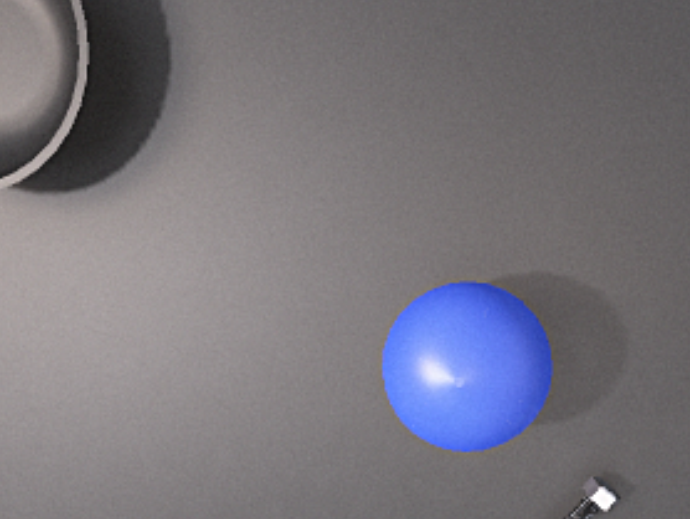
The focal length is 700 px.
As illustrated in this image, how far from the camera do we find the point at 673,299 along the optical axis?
0.237 meters

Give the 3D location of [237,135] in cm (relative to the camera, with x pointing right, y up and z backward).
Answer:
(-3.6, 4.3, -27.9)

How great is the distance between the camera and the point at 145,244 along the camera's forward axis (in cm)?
28.9

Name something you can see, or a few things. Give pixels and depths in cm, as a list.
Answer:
- ball (467,366): 20.1 cm

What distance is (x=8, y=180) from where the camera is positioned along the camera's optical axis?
0.275 metres

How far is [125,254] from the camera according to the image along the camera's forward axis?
292mm

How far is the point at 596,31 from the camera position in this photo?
0.244m

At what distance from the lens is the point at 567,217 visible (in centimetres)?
24.7

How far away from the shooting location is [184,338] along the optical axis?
286 millimetres

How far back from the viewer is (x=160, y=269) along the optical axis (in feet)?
0.945
